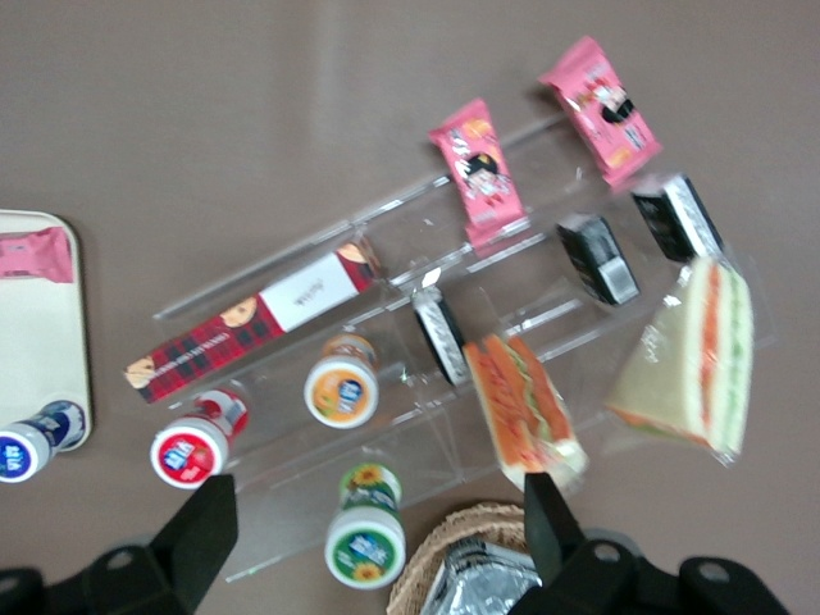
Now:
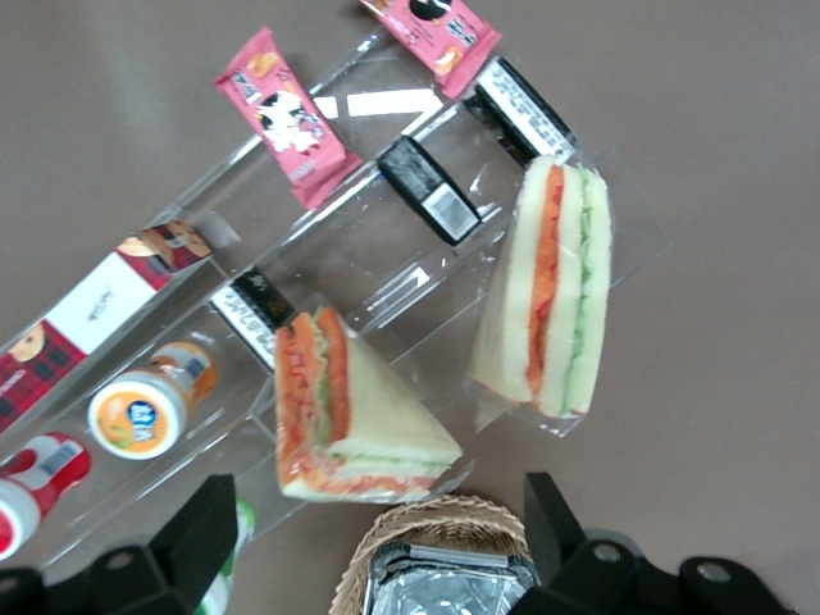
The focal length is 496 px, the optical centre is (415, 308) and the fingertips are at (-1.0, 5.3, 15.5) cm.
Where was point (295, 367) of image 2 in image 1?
[495, 377]
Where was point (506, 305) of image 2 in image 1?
[682, 363]
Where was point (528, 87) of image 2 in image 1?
[700, 202]
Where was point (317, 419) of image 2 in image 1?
[533, 422]
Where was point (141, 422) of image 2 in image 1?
[347, 397]
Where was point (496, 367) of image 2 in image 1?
[671, 406]
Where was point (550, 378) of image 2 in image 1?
[716, 422]
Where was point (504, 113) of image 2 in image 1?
[676, 216]
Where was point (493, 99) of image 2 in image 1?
[673, 204]
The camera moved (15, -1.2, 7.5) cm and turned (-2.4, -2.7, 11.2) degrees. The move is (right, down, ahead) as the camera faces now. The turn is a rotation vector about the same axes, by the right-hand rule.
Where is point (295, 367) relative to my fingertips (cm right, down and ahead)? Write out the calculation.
Match in image 1: (495, 377)
Lens distortion: small
With the camera's turn undone = (495, 377) rotated by (2.4, 2.7, -11.2) degrees = (529, 337)
Disparity in x = 529 - 295 = 234 px
Pixels from centre = 529 - 415 = 114 px
Depth = (focal length × move right - pixels from centre × move ahead) / disparity = (496 × 15 - 114 × 7.5) / 234 = (7440 - 855) / 234 = 6585 / 234 = 28.1 cm
Right of the camera = (x - centre x) × depth / focal length = (295 - 415) × 28.1 / 496 = -6.8 cm
Down from the camera = (y - centre y) × depth / focal length = (367 - 308) × 28.1 / 496 = 3.3 cm
From the fingertips = (right, down, depth) - fingertips = (-6.8, 3.3, 28.1) - (-1.0, 5.3, 15.5) = (-5.8, -2.0, 12.6) cm
Would the fingertips close on that exact spot? no
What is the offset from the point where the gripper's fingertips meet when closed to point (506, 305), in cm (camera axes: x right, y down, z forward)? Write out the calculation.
Match in image 1: (682, 363)
Lens distortion: small
With the camera's turn undone = (682, 363) rotated by (2.4, 2.7, -11.2) degrees = (716, 287)
Disparity in x = 716 - 506 = 210 px
Pixels from centre = 716 - 415 = 301 px
Depth = (focal length × move right - pixels from centre × move ahead) / disparity = (496 × 15 - 301 × 7.5) / 210 = (7440 - 2257.5) / 210 = 5182.5 / 210 = 24.7 cm
Right of the camera = (x - centre x) × depth / focal length = (506 - 415) × 24.7 / 496 = 4.5 cm
Down from the camera = (y - centre y) × depth / focal length = (305 - 308) × 24.7 / 496 = -0.1 cm
From the fingertips = (right, down, depth) - fingertips = (4.5, -0.1, 24.7) - (-1.0, 5.3, 15.5) = (5.5, -5.4, 9.2) cm
Would the fingertips close on that exact spot? no
